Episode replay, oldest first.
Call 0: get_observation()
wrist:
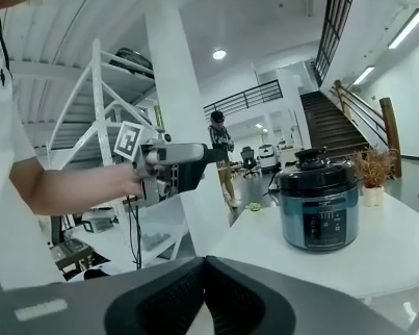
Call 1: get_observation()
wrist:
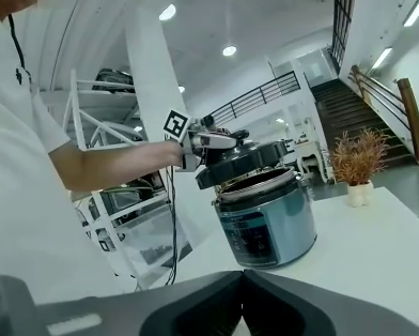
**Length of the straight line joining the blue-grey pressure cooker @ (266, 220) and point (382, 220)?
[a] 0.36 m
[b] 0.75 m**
[a]

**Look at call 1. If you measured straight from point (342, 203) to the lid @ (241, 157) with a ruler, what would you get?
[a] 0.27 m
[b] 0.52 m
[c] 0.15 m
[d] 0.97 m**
[b]

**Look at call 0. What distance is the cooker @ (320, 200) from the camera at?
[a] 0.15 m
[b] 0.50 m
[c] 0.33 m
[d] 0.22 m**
[c]

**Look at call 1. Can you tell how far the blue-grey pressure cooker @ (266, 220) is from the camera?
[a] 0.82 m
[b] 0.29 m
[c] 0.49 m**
[b]

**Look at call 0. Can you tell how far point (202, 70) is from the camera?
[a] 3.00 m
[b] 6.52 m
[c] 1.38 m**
[b]

